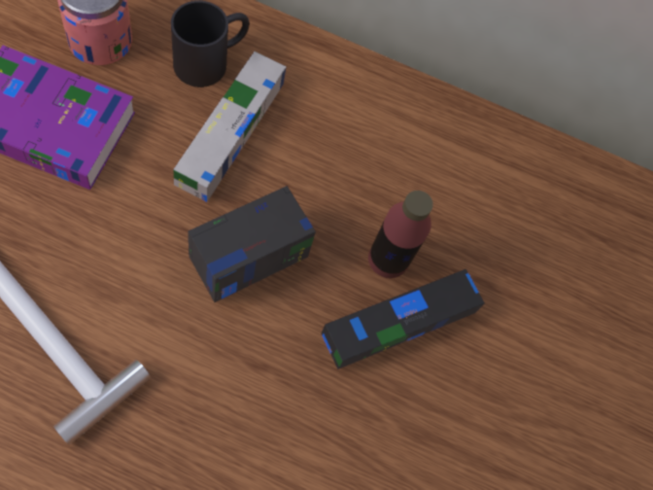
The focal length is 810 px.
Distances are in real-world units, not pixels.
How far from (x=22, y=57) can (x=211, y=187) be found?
0.293 m

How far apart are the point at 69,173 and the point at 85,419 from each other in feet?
0.976

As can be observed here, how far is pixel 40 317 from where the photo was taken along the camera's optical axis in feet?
2.892

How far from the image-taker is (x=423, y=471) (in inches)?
35.36

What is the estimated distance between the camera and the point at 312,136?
1052 millimetres

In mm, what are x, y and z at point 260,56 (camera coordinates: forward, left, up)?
(1043, 85, 243)

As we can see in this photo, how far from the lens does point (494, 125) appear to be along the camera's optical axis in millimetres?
1098

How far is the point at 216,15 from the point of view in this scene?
1.020m

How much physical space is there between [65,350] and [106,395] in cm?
6.8

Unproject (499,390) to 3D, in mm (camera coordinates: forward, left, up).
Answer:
(948, -201, -169)

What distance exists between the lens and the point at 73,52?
1041mm

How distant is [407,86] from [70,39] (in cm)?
44.7

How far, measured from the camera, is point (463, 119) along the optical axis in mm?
1095

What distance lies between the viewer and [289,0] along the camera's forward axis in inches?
52.20

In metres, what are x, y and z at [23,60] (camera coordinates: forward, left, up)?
(0.997, 0.379, 0.231)

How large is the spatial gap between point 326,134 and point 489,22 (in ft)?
1.085

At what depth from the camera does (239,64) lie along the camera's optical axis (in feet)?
3.548

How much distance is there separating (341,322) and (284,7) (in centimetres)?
65.2
